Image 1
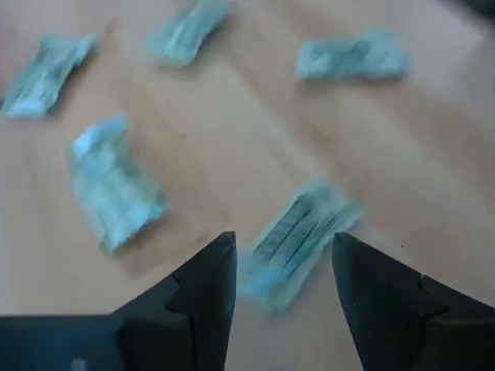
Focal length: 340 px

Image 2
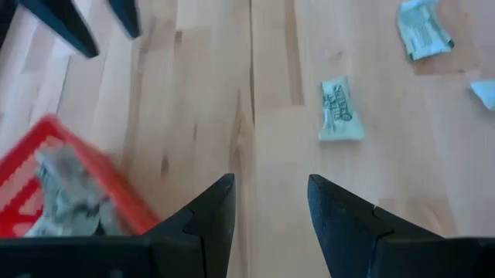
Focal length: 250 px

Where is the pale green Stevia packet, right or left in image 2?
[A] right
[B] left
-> [A] right
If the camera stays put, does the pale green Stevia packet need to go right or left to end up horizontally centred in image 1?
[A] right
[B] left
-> [A] right
